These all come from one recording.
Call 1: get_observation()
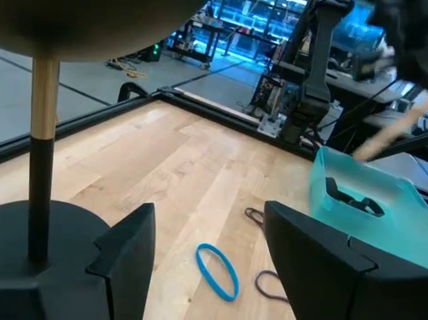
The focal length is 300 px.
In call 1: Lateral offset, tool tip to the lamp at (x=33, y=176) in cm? 11.6 to the left
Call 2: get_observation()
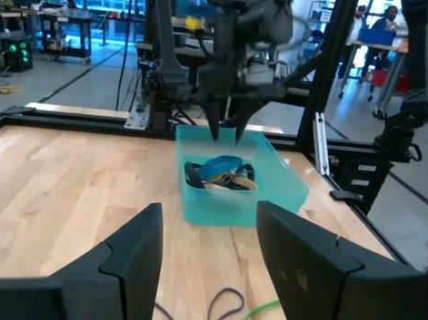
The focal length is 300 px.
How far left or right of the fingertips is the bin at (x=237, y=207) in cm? 7.0 to the right
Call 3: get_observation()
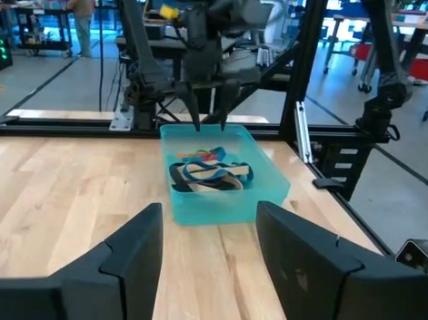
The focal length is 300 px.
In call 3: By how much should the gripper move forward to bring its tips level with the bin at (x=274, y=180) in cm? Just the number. 35.1
